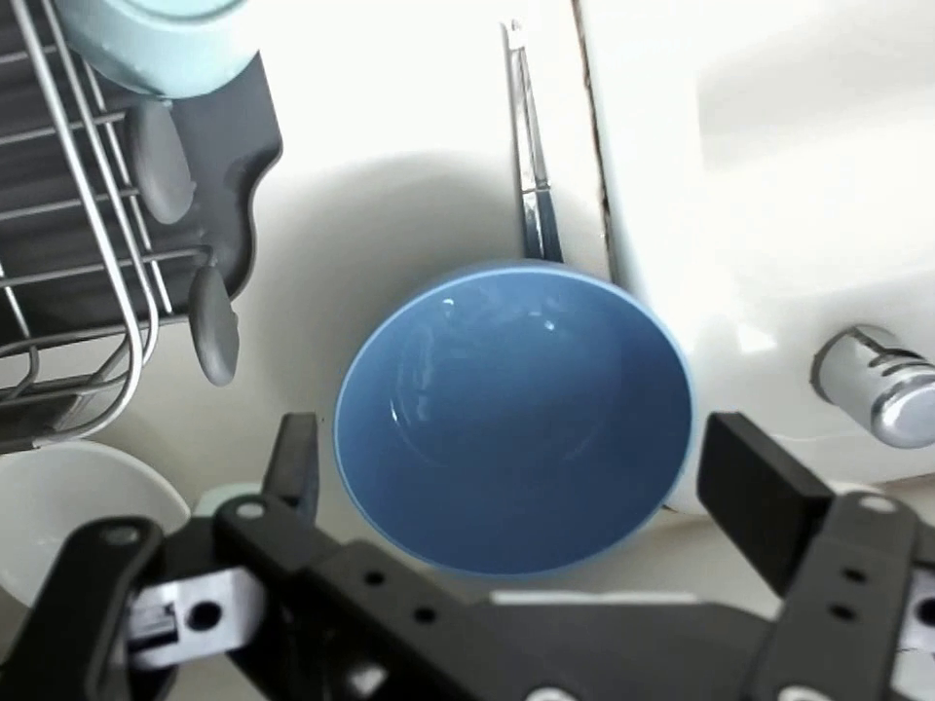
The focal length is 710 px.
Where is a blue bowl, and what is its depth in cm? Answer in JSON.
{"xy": [512, 424], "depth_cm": 39.6}
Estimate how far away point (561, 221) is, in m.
0.36
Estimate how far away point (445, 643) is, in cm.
7.8
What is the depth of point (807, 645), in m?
0.08
